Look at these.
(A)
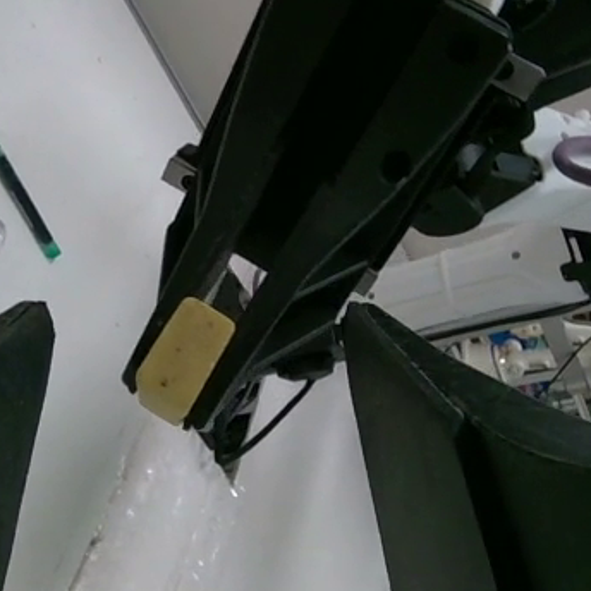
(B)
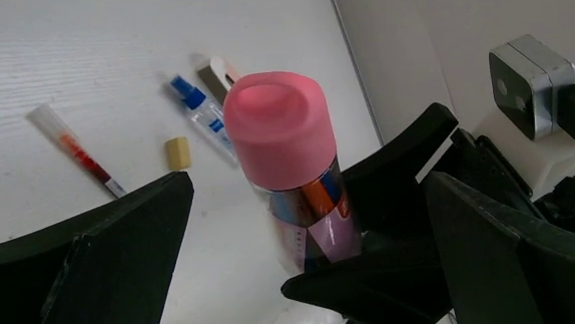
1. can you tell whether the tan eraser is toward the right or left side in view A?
Left
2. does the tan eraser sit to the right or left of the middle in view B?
Left
